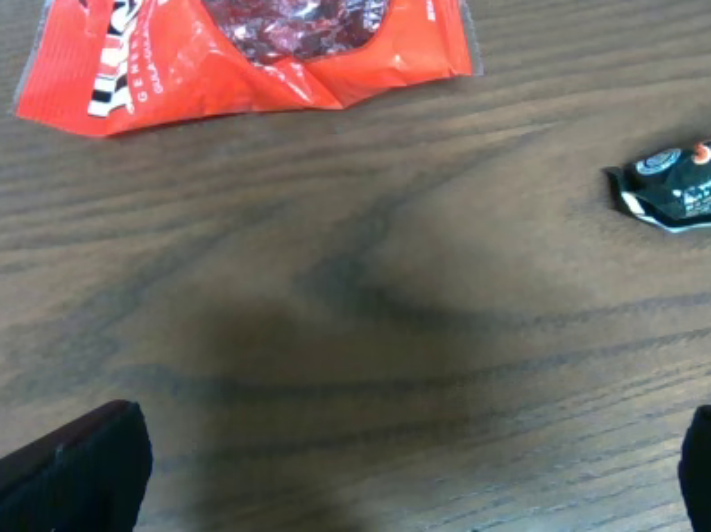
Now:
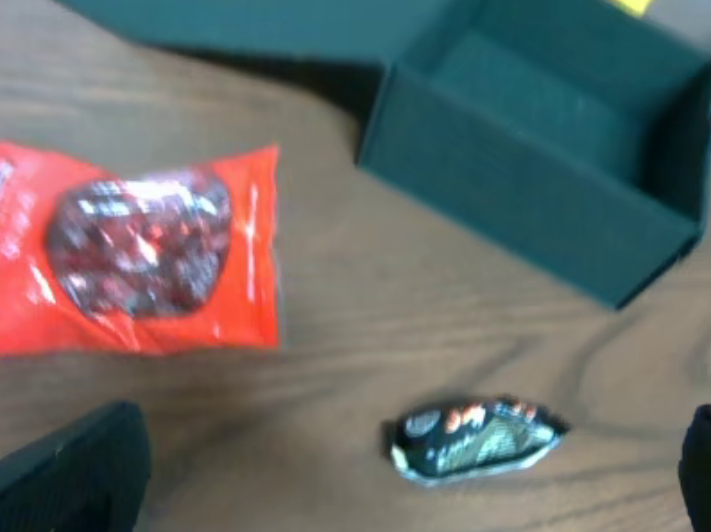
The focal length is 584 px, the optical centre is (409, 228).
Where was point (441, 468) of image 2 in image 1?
[689, 210]
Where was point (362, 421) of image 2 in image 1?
[578, 169]
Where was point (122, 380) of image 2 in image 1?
[305, 140]
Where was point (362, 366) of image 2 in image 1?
[572, 108]
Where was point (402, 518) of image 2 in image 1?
[638, 272]
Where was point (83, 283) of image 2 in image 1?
[244, 32]
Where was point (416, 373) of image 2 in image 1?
[640, 112]
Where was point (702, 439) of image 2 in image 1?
on the gripper
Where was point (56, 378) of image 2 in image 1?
[239, 142]
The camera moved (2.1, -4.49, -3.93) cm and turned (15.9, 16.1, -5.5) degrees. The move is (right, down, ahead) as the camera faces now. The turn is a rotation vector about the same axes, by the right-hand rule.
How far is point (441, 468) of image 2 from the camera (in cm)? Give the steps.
In image 1: (689, 210)
Lens distortion: small
With the camera's turn undone = (689, 210) rotated by (-15.9, -16.1, 5.5) degrees = (505, 388)
Parallax in y = 388 - 468 = -80 px
Pixels from centre = 388 - 228 = 160 px
Depth = (focal length × move down - pixels from centre × move ahead) / parallax = (584 × (-4.49) - 160 × (-3.93)) / (-80) = (-2622.16 - (-628.8)) / (-80) = -1993.36 / (-80) = 24.9 cm
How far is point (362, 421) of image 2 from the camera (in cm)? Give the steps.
In image 1: (578, 169)
Lens distortion: small
With the camera's turn undone = (578, 169) rotated by (-15.9, -16.1, 5.5) degrees = (407, 341)
Parallax in y = 341 - 421 = -80 px
Pixels from centre = 341 - 228 = 113 px
Depth = (focal length × move down - pixels from centre × move ahead) / parallax = (584 × (-4.49) - 113 × (-3.93)) / (-80) = (-2622.16 - (-444.09)) / (-80) = -2178.07 / (-80) = 27.2 cm
